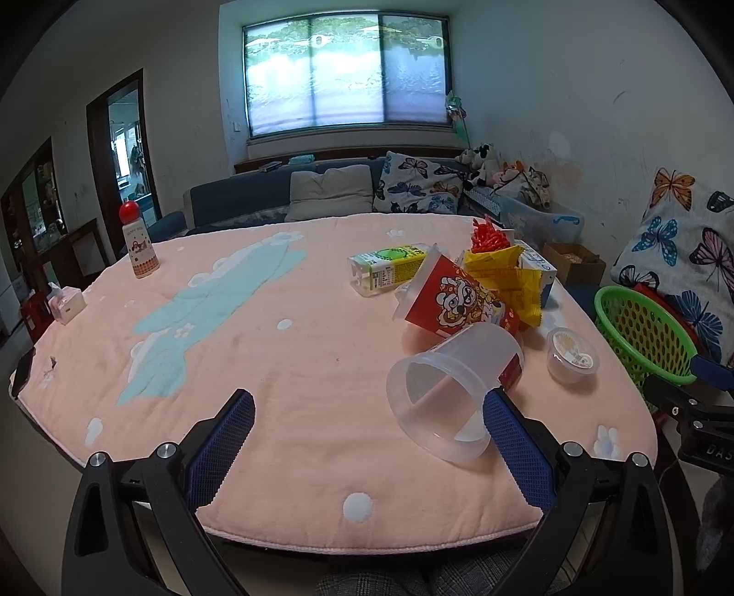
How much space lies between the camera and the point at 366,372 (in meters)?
0.283

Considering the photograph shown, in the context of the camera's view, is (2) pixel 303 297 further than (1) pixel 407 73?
No

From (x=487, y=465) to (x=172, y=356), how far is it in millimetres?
380

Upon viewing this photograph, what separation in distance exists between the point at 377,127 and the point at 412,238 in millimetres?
2321

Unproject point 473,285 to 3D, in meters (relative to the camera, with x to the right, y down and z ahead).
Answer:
(0.102, -0.026, 0.256)

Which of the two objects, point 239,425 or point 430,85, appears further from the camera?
point 430,85

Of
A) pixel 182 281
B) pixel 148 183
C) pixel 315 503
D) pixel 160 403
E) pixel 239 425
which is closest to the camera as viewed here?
pixel 239 425

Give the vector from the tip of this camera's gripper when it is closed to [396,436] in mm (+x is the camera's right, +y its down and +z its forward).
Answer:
(25, 69, 89)

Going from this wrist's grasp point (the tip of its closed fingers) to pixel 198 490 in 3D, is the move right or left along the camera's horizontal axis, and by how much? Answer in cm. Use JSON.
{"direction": "left", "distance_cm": 4.8}

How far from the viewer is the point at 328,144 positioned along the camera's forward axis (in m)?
2.331

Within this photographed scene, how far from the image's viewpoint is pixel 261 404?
251 mm

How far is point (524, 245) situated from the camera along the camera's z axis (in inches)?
15.11

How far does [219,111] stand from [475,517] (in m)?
2.567

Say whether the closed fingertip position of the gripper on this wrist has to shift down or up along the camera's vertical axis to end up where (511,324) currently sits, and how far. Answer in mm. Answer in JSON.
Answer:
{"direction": "up", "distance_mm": 23}

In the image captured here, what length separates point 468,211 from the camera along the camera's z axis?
1807mm

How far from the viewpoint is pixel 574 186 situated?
1.033 meters

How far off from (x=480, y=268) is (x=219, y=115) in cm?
238.2

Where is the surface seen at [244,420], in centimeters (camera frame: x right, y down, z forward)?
(-4.8, 4.2, 9.8)

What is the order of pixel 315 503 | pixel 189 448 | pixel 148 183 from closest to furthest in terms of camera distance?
pixel 189 448
pixel 315 503
pixel 148 183

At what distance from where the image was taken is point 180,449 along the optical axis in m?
0.064

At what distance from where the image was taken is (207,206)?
188.1 centimetres

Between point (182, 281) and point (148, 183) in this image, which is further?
point (148, 183)

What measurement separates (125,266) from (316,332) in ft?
2.422

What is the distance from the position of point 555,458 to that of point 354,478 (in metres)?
0.168

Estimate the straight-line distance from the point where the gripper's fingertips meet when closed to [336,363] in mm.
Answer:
170

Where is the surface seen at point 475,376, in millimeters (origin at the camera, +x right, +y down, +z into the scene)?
(69, 40, 167)

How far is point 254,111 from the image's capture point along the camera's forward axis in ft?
7.034
